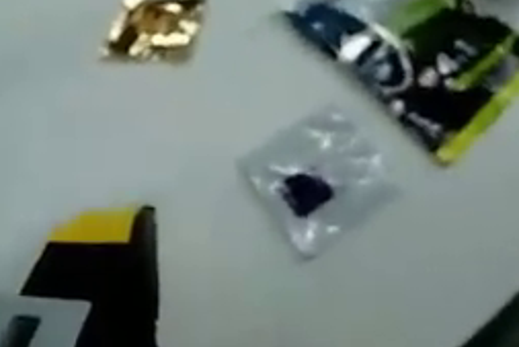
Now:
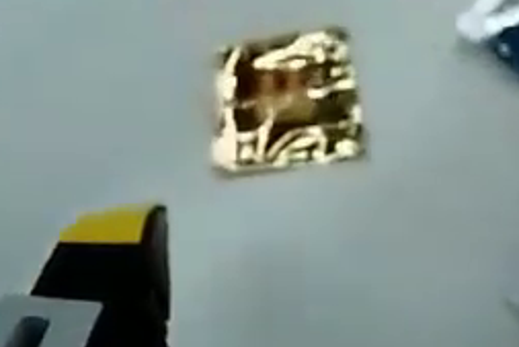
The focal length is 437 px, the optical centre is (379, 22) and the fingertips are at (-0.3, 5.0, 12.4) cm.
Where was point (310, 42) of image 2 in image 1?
out of view
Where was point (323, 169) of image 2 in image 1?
[157, 66]
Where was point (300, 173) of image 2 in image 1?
[143, 66]
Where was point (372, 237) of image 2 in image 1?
[170, 107]
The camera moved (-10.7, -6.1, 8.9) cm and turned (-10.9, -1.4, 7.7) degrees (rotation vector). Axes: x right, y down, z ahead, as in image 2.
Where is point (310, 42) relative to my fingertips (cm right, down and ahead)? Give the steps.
Match in image 1: out of view, so can't triangulate
Depth by eye ≈ 19.7 cm
Right of the camera = (x − centre x) × depth / focal length = (310 − 379) × 19.7 / 437 = -3.1 cm
Down from the camera = (y − centre y) × depth / focal length = (42 − 22) × 19.7 / 437 = 0.9 cm
From the fingertips = (right, down, depth) − fingertips = (-3.1, 0.9, 19.7) − (-0.3, 5.0, 12.4) = (-2.8, -4.1, 7.3) cm
Between the fingers? no
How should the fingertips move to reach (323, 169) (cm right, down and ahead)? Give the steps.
Match in image 1: (157, 66)
Lens distortion: large, but it has little effect on this depth
Without the rotation = (157, 66) rotated by (10.9, 1.4, -7.7) degrees = (174, 11)
Parallax in y = 11 − 169 = -158 px
Pixels from centre = 11 − 22 = -11 px
Depth = (focal length × move down − pixels from centre × move ahead) / parallax = (437 × (-6.1) − (-11) × 8.9) / (-158) = (-2665.7 − (-97.9)) / (-158) = -2567.8 / (-158) = 16.3 cm
Right of the camera ≈ -2.2 cm
Down from the camera ≈ 5.7 cm
From the fingertips = (right, down, depth) − fingertips = (-2.2, 5.7, 16.3) − (-0.3, 5.0, 12.4) = (-1.9, 0.7, 3.9) cm
Between the fingers? no
